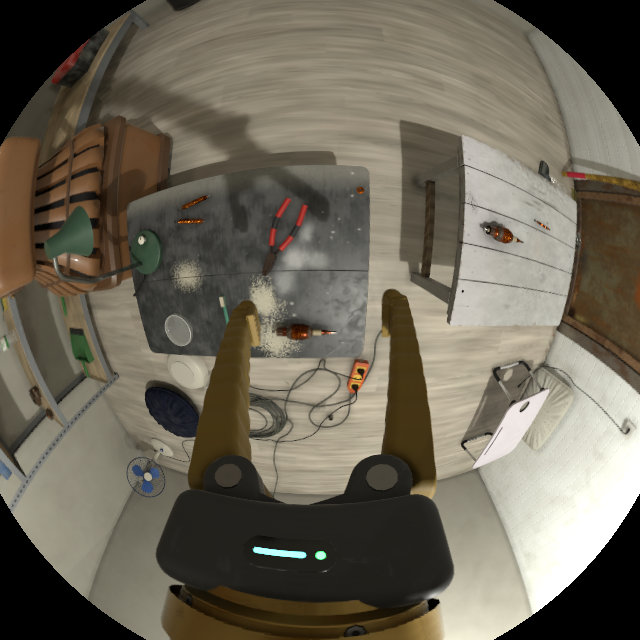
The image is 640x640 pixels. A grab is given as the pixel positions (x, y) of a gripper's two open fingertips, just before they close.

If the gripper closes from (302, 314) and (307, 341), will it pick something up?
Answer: Yes

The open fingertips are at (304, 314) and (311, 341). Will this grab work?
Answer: Yes

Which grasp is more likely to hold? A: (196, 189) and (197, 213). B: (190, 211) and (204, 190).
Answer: A

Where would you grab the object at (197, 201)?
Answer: [[189, 193], [195, 213]]

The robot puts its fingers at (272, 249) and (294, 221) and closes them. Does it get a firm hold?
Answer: No

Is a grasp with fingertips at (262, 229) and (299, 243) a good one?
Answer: Yes

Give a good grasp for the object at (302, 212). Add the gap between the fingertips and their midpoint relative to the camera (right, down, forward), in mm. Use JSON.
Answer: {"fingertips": [[265, 233], [300, 238]], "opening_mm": 78, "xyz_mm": [-81, -182, 448]}

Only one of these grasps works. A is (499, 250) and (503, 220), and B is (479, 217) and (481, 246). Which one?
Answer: A

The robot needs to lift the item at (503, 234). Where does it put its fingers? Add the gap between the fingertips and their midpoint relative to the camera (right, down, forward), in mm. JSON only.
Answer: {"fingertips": [[499, 246], [502, 224]], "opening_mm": 58, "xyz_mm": [437, -205, 374]}

